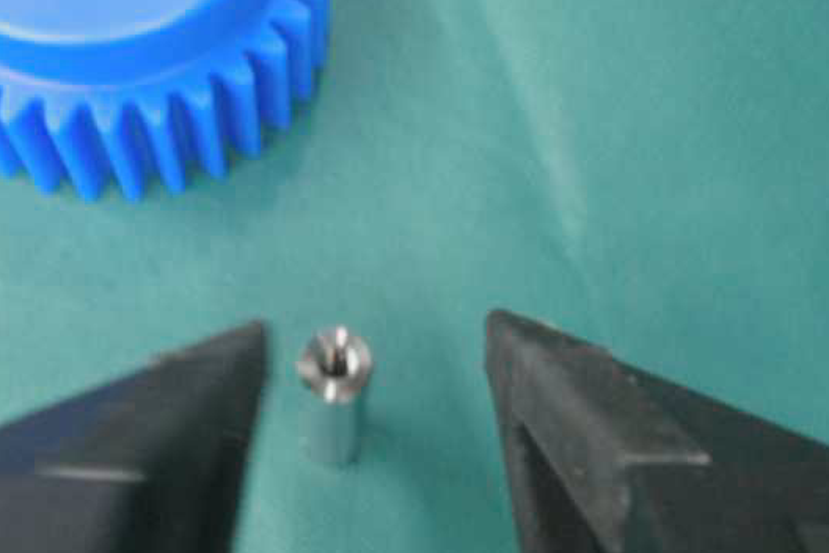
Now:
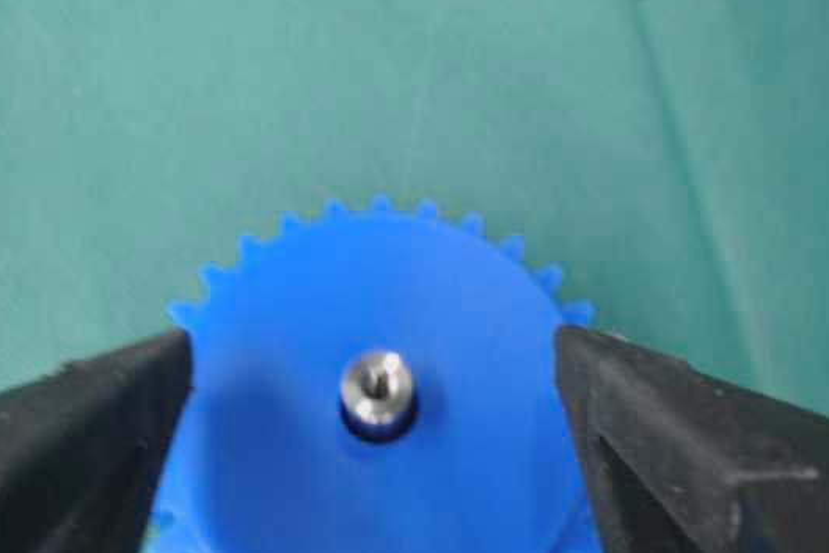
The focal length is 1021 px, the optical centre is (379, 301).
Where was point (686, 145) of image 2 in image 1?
out of view
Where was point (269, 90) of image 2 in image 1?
out of view
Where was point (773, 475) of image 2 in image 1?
on the gripper
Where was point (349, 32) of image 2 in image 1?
out of view
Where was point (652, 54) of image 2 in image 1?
out of view
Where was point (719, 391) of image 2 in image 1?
on the gripper
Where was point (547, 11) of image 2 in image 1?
out of view
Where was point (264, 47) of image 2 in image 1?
out of view
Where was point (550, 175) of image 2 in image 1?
out of view
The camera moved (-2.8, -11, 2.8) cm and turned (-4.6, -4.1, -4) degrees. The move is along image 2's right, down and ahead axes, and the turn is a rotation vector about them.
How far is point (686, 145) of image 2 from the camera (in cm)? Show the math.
Match in image 1: out of view, so can't triangulate
Depth by eye ≈ 21.5 cm
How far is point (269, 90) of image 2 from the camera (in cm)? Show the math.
Match in image 1: out of view, so can't triangulate
Depth by eye ≈ 22.1 cm
